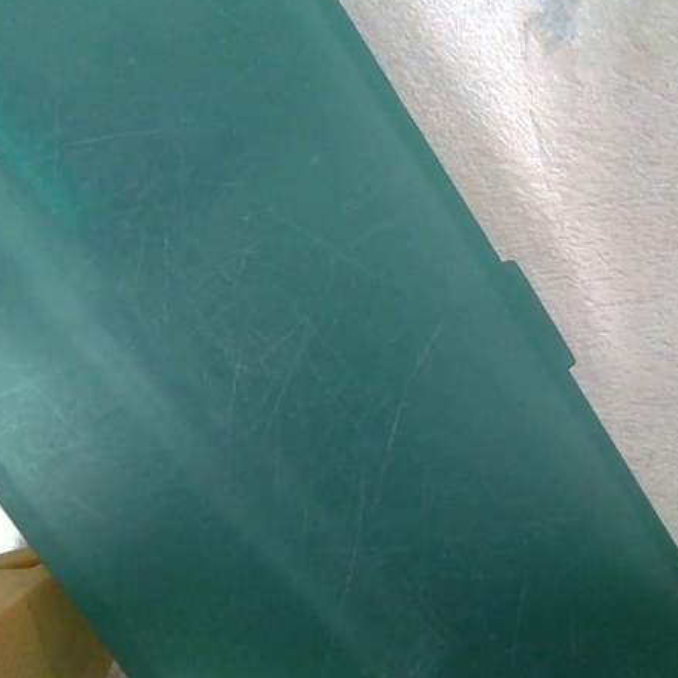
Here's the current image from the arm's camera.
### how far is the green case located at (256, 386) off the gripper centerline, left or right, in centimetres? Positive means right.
-2.6

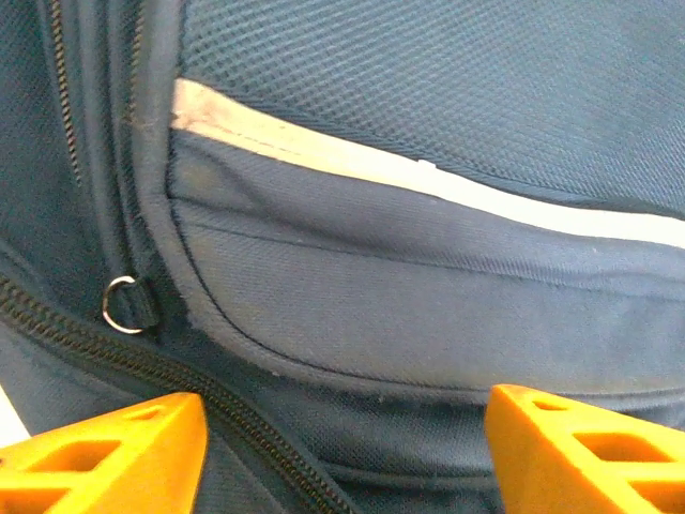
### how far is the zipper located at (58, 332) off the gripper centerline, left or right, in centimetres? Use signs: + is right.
-5.9

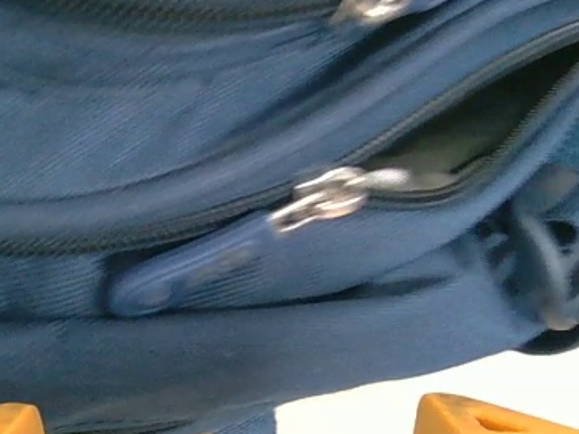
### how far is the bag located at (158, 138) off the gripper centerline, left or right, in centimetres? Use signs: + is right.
-1.2

